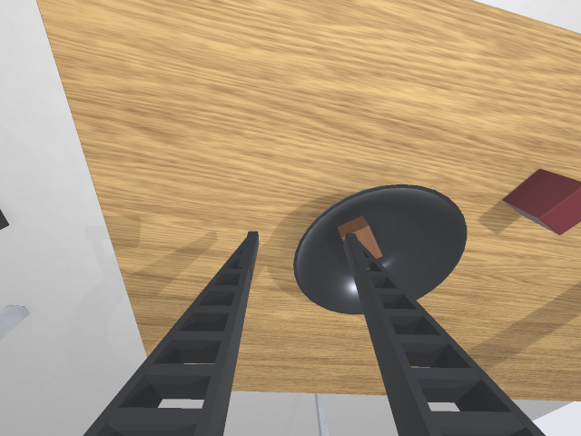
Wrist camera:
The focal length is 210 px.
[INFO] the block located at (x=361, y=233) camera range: 8.1 in
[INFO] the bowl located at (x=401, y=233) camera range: 9.2 in
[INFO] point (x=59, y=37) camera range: 5.6 in
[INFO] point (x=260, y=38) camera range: 5.7 in
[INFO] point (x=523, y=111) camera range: 7.0 in
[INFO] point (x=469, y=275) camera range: 11.0 in
